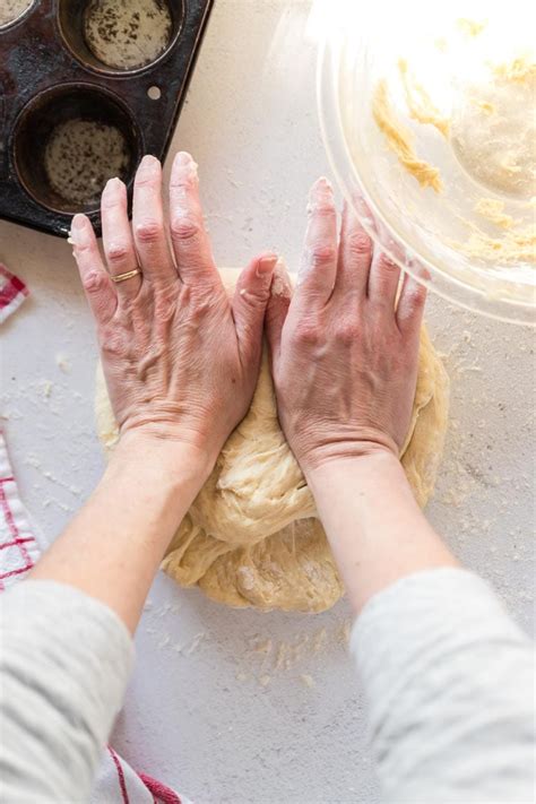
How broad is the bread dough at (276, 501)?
That'd be about 21.5 cm.
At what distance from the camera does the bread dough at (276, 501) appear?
Roughly 68.2 cm from the viewpoint.
